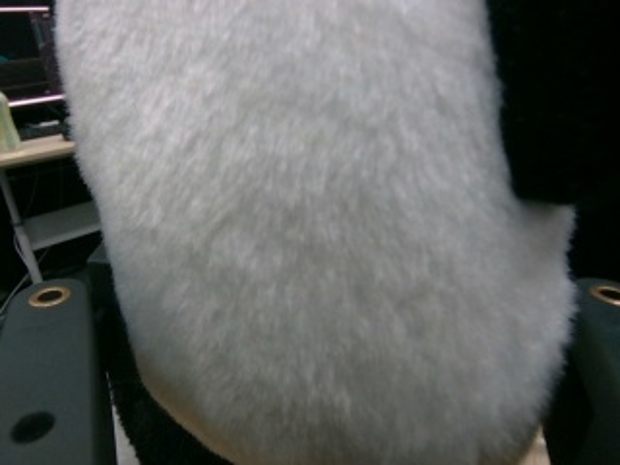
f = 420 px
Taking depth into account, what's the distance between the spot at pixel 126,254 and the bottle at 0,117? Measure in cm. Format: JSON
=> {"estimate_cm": 164.3}
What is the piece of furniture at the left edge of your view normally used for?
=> It is a table or desk, normally used for putting things on or working at.
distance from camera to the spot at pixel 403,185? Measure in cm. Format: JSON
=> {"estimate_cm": 5.7}
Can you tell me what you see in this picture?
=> A large whitish, furry object, possibly a plush toy, fills most of the view between two dark gripper fingers, with part of a table at the left in the background.
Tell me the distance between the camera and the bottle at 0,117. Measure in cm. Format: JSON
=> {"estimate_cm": 131.4}
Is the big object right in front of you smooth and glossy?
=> No, it's fuzzy and furry.
